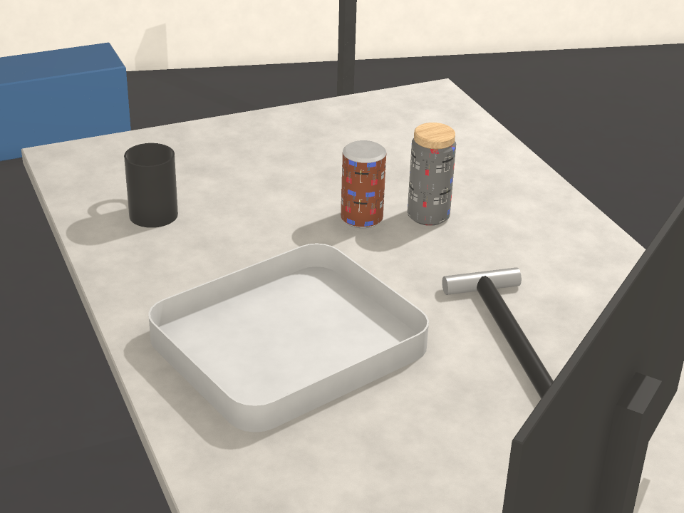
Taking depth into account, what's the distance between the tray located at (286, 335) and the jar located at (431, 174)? Straight line: 0.36 m.
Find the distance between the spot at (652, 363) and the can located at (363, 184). 0.70 m or so.
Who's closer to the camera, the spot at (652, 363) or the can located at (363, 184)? That's the spot at (652, 363).
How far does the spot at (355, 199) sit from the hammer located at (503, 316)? About 0.32 m apart.
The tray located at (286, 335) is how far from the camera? It's 1.62 m away.
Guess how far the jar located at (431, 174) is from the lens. 1.81 m or so.
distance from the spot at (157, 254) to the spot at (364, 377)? That's roughly 0.42 m.
